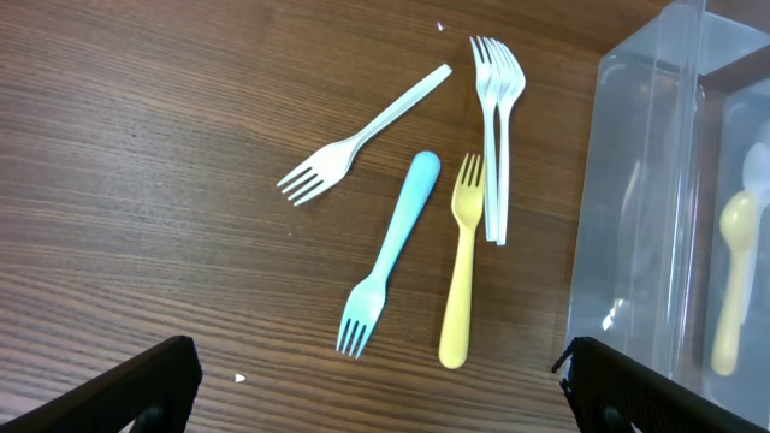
Would the white fork at pixel <321, 170> have to shift right in the image to move horizontally toward the yellow fork at pixel <469, 185>?
Answer: yes
Going from the bottom of the image toward the top, which do you get to later: the yellow fork at pixel <469, 185> or the blue fork at pixel <365, 304>?
Answer: the yellow fork
If the items were numbered upward starting from the bottom of the picture, which of the blue fork at pixel <365, 304> or the yellow fork at pixel <469, 185> gets the larger number?
Answer: the yellow fork
If this image were projected onto a thin screen and watched from in front of the screen, would the yellow fork at pixel <469, 185> appear to the left or right of the white fork at pixel <321, 170>?
Answer: right
